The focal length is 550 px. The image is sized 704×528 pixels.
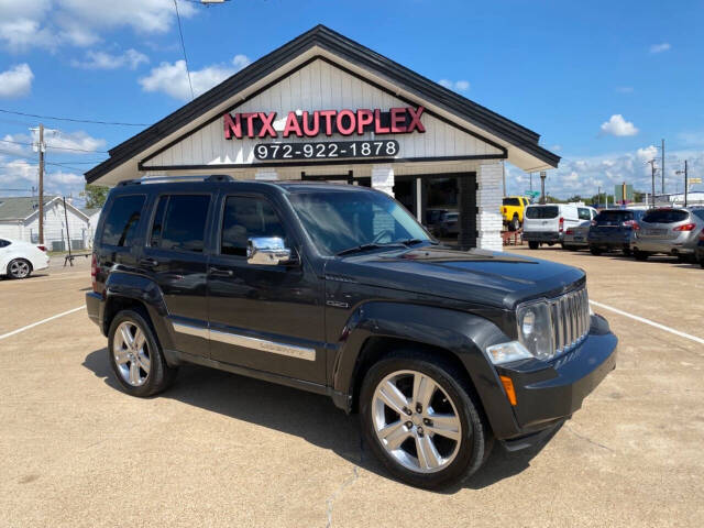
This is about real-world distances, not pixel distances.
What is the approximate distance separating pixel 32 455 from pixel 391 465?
249 centimetres

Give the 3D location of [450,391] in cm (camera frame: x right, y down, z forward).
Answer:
(55, 71, 311)

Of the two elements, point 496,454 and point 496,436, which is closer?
point 496,436

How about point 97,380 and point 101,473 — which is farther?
point 97,380

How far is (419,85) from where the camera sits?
12.9m

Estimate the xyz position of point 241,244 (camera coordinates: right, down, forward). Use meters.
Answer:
(-0.84, -0.15, 4.20)

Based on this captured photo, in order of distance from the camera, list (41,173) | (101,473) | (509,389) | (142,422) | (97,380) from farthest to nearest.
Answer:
(41,173), (97,380), (142,422), (101,473), (509,389)

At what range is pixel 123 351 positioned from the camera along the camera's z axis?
5145mm

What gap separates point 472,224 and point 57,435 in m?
13.0

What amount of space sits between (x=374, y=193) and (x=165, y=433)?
2.60 meters

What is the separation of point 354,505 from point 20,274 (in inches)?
751

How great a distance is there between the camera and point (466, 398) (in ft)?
10.0

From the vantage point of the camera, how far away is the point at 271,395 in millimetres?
5004

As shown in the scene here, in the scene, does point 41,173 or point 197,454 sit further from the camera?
point 41,173

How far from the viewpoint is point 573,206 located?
24703mm

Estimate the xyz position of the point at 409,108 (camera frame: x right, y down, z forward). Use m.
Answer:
(1.40, -3.77, 13.38)

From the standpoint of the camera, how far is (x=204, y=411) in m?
4.62

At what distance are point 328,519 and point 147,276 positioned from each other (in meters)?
2.78

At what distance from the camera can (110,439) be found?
13.4 feet

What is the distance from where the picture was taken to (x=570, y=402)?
3.04m

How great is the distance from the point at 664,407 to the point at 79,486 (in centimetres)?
431

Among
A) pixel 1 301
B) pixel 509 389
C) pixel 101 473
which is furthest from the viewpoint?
pixel 1 301

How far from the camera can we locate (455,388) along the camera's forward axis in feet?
10.1
